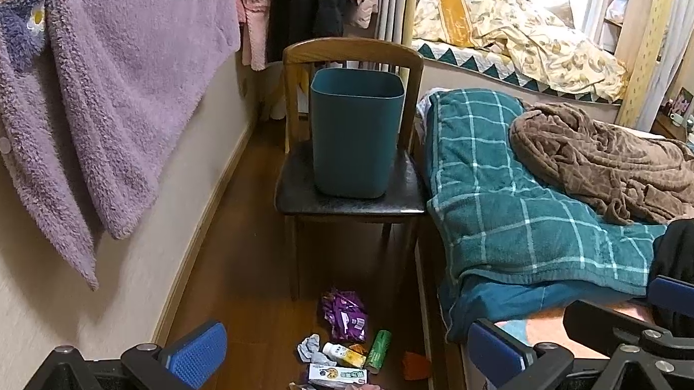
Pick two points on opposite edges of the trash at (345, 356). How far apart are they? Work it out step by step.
Physical span ≈ 13.4 cm
Edge pixels: (323, 346), (363, 364)
Apparent span = √((363 - 323)² + (364 - 346)²) = 44 px
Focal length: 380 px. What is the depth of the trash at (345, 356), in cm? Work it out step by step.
Depth = focal length · physical span / apparent span = 380 · 13.4 / 44 = 115.7 cm
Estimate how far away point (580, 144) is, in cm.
100.9
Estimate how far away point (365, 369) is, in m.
1.094
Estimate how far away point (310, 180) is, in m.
1.055
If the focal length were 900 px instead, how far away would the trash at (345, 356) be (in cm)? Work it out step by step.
Depth = focal length · physical span / apparent span = 900 · 13.4 / 44 = 274.1 cm
